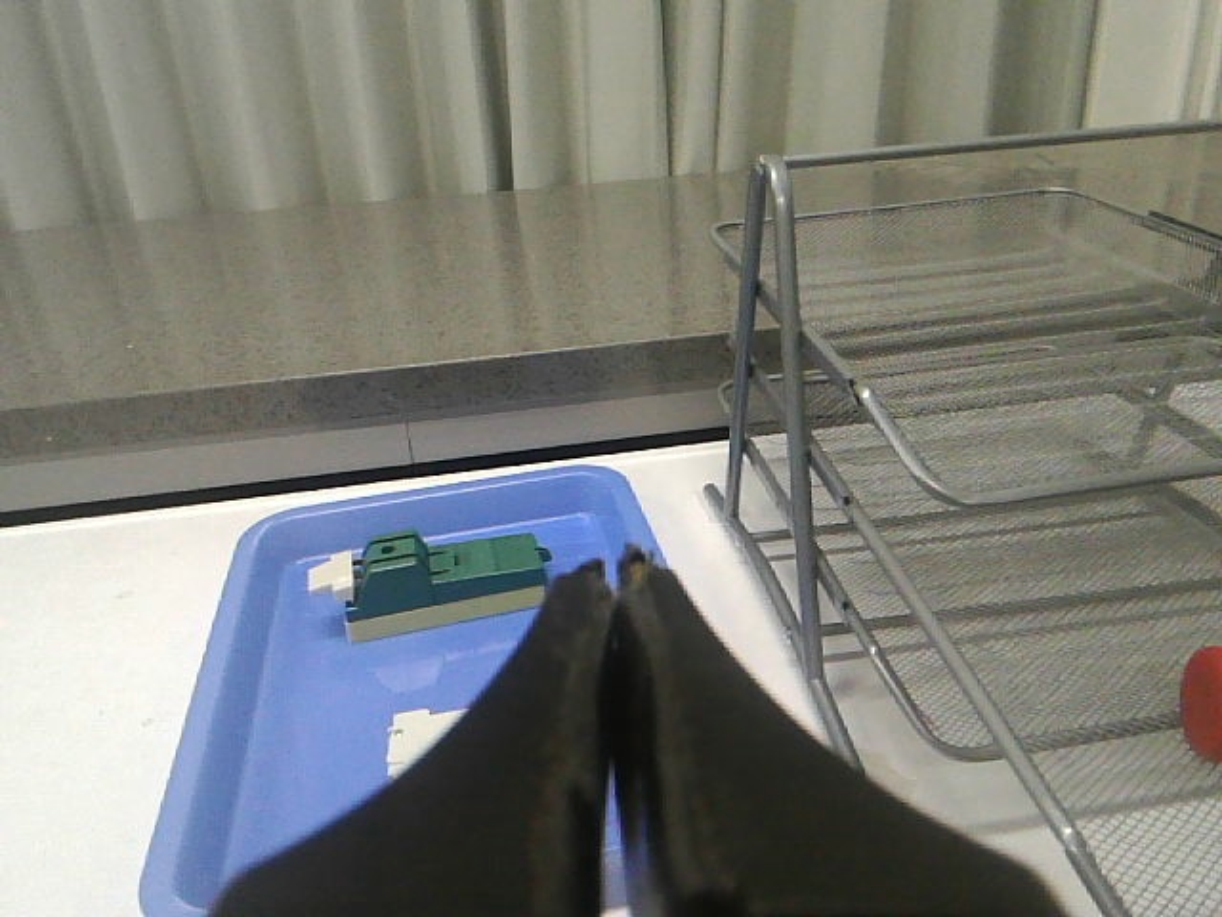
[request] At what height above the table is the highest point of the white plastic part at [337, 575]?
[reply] Its top is 3.8 cm up.
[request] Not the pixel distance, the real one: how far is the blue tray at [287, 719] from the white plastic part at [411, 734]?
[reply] Roughly 10.7 cm in a straight line.
